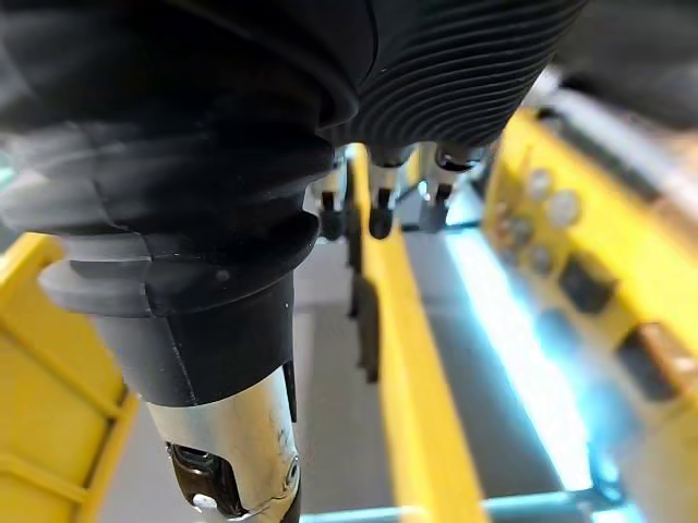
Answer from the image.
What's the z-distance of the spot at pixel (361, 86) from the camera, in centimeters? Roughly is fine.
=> Its depth is about 7 centimeters.
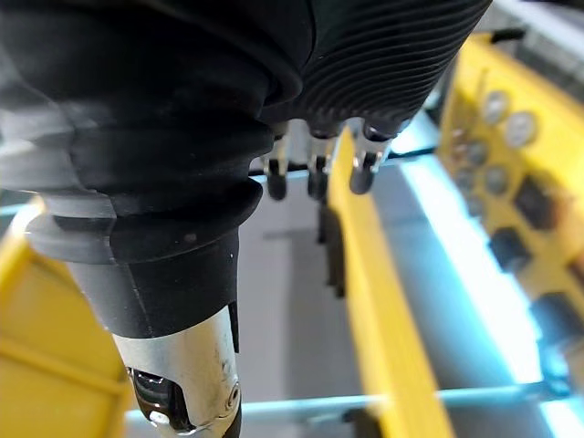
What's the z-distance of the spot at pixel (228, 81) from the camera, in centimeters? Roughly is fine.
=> Its depth is about 5 centimeters.
